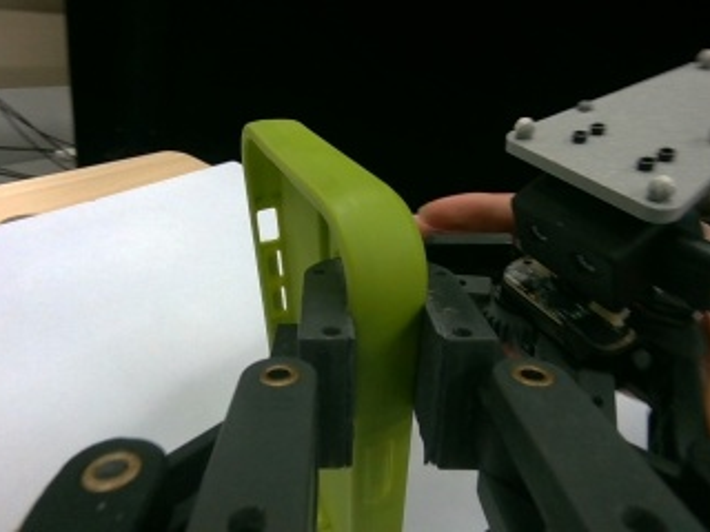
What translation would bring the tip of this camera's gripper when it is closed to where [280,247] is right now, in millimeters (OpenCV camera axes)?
(-37, -16, 92)

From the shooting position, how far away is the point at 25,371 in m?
0.26

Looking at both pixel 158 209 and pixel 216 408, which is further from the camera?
pixel 158 209

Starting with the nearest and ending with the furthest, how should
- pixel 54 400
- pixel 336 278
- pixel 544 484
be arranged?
1. pixel 544 484
2. pixel 336 278
3. pixel 54 400

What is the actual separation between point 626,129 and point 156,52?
1.33m

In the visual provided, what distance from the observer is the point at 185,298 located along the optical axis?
349 mm

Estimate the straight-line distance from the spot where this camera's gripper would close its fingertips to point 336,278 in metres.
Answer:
0.01

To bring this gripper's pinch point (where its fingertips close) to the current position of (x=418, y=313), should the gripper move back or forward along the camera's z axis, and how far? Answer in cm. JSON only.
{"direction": "back", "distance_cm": 2.3}

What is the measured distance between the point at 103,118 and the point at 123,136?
68 millimetres

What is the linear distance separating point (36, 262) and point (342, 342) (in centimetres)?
34.4

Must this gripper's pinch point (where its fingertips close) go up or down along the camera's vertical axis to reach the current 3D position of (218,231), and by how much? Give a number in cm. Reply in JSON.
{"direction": "up", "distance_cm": 3.9}

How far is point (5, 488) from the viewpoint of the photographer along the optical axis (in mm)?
206

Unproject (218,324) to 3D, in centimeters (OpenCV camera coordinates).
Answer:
(-9.6, 4.1, 33.5)

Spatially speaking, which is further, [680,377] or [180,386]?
[180,386]

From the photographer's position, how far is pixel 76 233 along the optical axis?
0.38 m

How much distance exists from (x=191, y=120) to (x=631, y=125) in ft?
4.36

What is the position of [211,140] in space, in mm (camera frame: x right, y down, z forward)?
(-396, -346, 1316)

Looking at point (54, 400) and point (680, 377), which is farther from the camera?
point (54, 400)

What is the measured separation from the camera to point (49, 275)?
32.7 cm

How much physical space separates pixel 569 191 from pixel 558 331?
4.6 centimetres

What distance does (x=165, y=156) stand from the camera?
587 mm

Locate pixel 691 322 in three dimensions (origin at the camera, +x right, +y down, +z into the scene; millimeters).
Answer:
(106, 18, 156)

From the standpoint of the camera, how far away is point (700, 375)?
5.83 inches

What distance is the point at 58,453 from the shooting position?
0.23 metres

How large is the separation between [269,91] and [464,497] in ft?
3.61

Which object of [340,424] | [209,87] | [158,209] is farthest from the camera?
[209,87]

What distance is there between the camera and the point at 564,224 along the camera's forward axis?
15.5 centimetres
